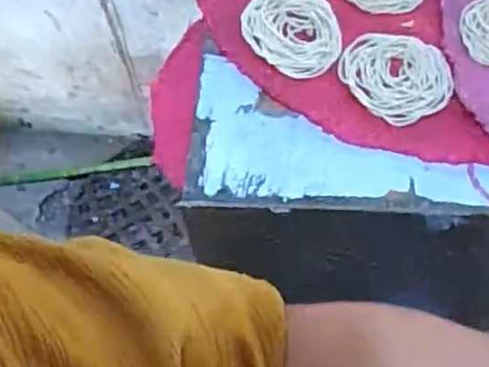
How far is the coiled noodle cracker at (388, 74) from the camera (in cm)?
44.4
